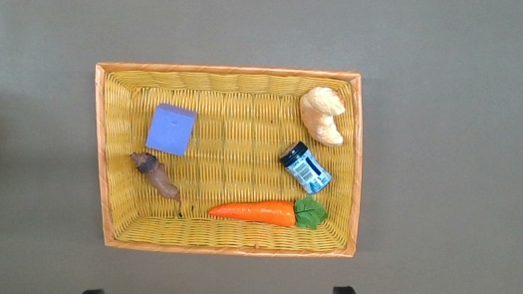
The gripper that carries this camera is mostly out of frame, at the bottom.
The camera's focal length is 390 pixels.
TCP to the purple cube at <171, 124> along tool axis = 16.6 inches
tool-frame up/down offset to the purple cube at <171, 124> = up 2.2 inches
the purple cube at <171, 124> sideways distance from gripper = left 3.8 inches
